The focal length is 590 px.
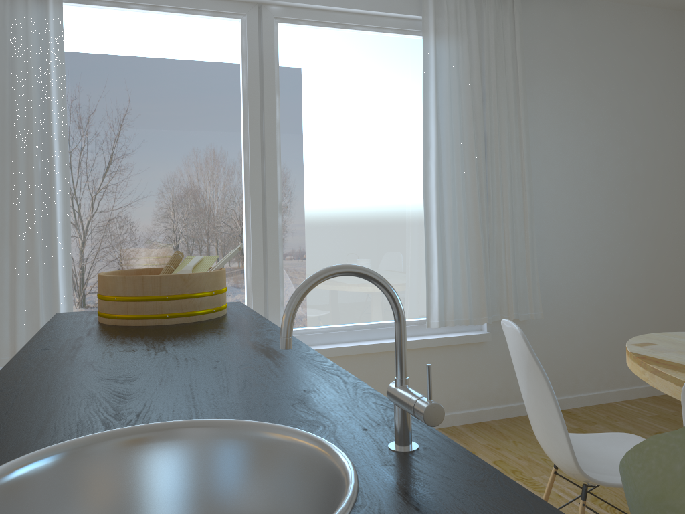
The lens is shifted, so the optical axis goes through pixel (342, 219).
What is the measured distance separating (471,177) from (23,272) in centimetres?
243

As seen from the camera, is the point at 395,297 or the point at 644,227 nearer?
the point at 395,297

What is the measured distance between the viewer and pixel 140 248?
309 centimetres

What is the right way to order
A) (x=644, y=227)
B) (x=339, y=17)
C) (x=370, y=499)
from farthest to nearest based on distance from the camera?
(x=644, y=227) → (x=339, y=17) → (x=370, y=499)

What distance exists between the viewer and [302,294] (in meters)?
0.65

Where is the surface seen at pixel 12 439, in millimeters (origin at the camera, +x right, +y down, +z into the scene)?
(-415, 276, 744)

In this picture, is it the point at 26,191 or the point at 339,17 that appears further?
the point at 339,17

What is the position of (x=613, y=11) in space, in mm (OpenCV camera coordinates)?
(1851, -1418, 4039)

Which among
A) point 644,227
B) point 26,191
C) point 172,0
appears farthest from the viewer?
point 644,227

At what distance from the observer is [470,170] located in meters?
3.54

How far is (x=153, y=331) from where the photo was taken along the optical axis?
1.53m

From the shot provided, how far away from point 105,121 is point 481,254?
2.21m

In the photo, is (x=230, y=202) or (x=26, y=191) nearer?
(x=26, y=191)

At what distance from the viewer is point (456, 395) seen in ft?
11.7

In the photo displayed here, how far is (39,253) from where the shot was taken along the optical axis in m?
2.76

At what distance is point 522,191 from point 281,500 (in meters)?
3.24

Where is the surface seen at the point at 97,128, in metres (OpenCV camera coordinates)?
(-1.25, -0.46, 3.03)

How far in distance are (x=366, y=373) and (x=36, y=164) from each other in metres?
2.04

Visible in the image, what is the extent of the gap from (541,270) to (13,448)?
3.51m

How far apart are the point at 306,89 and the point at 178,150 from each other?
0.80 meters

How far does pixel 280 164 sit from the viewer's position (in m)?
3.33

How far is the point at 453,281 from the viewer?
11.3ft

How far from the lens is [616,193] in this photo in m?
4.01
